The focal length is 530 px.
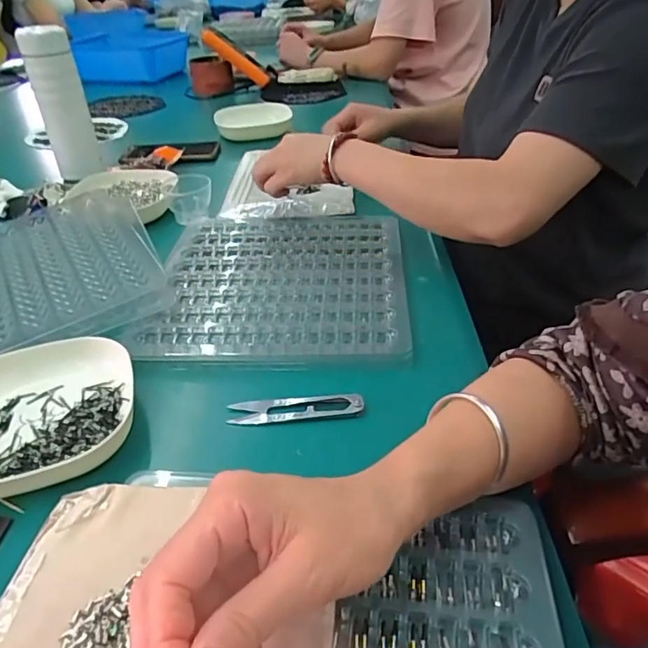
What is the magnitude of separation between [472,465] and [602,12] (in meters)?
0.457

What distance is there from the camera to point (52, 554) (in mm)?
301

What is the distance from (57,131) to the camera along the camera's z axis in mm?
814

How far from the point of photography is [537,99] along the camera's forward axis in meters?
0.599

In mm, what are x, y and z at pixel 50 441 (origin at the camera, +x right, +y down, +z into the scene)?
(-202, 86, 393)

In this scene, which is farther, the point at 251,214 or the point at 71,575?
the point at 251,214

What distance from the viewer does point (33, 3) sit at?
217.0 centimetres

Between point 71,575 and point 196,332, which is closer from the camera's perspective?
point 71,575

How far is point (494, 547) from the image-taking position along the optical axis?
312 mm

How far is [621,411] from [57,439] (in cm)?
38.9

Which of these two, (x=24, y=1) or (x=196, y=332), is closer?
(x=196, y=332)

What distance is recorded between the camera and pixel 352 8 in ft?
6.910

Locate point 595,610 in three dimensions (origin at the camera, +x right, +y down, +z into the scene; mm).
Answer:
(288, 303, 564)

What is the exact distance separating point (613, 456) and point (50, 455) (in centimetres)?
39.3

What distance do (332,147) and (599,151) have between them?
27.6 cm

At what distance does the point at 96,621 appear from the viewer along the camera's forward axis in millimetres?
268

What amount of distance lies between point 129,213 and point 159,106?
2.427 ft

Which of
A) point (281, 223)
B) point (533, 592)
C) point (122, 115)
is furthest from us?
point (122, 115)

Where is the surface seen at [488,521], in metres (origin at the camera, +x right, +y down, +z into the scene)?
(0.099, 0.120, 0.323)

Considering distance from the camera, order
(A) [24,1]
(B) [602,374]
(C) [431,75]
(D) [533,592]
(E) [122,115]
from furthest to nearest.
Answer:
(A) [24,1], (C) [431,75], (E) [122,115], (B) [602,374], (D) [533,592]

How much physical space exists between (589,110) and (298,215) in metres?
0.354

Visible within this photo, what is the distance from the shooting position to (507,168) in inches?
19.97

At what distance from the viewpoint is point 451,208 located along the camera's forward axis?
529 millimetres
